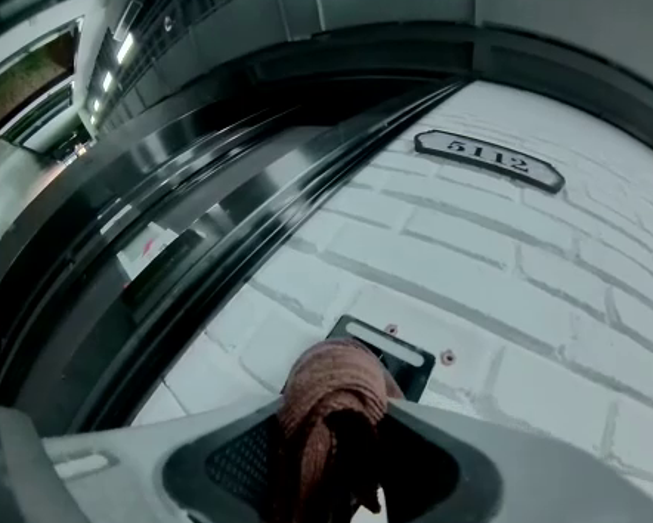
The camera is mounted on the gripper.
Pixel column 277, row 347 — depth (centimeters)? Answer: about 17.3 cm
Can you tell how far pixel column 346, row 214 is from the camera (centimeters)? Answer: about 26.9 cm
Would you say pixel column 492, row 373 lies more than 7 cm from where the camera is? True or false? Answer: true
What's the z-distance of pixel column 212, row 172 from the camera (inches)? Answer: about 38.3 in
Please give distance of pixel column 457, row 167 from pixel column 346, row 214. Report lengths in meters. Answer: about 0.208 m
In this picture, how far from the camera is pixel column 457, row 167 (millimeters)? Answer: about 311 mm
